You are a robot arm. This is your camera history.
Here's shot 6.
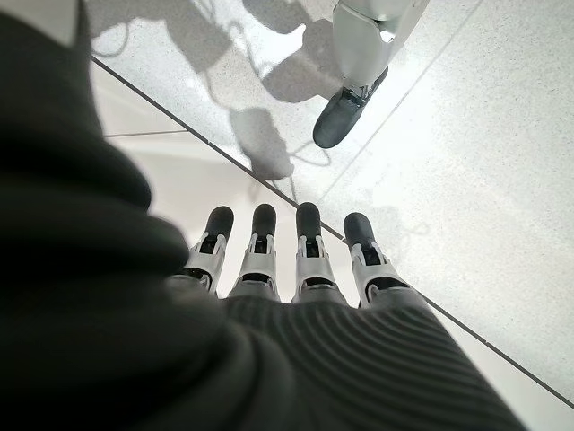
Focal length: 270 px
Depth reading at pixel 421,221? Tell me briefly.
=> 59.7cm or so.
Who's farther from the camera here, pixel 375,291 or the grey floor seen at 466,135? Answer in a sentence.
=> My answer is the grey floor seen at 466,135.
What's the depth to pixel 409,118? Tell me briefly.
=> Roughly 53.6cm.
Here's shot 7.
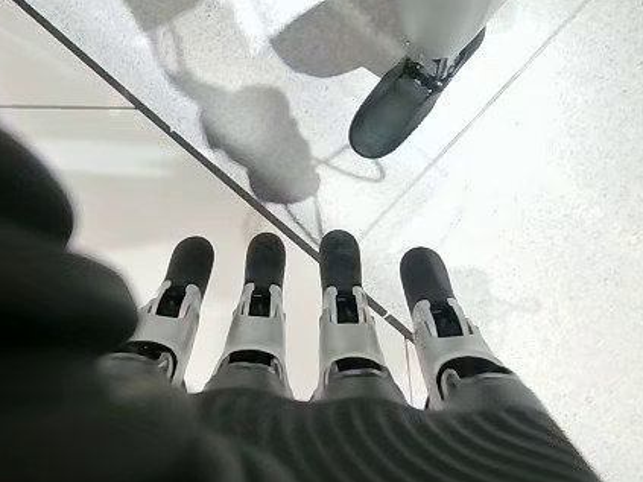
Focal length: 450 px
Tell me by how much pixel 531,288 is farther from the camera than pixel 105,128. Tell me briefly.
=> Close to 21.2cm.
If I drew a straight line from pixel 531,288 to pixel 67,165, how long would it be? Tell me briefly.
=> 56.5cm
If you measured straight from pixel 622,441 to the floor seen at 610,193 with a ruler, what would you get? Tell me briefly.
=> Around 35.1cm.
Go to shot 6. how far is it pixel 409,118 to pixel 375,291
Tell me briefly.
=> About 56.2cm, straight-line.
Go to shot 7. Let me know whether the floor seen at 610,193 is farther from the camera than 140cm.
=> no
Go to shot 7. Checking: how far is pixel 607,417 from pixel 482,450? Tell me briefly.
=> 73.2cm or so.
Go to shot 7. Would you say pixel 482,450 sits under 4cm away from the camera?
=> no
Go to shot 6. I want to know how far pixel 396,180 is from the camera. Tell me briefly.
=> Approximately 57.5cm.
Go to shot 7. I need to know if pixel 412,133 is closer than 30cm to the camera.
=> no
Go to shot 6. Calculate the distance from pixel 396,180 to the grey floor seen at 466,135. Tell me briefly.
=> About 14.9cm.
